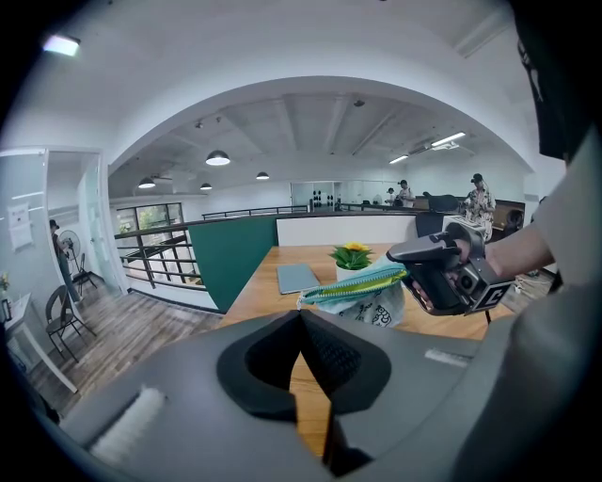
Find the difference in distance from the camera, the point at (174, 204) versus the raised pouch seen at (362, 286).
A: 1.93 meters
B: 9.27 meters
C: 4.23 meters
C
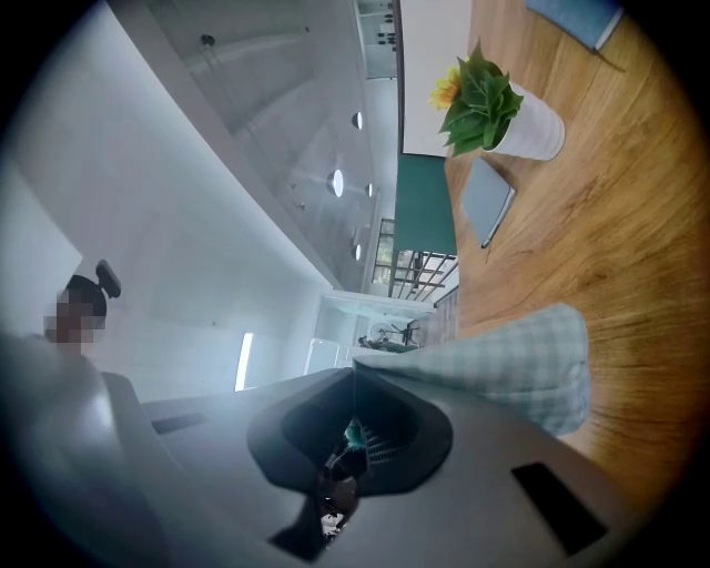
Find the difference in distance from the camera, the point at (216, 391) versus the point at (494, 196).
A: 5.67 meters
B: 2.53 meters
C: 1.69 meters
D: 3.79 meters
C
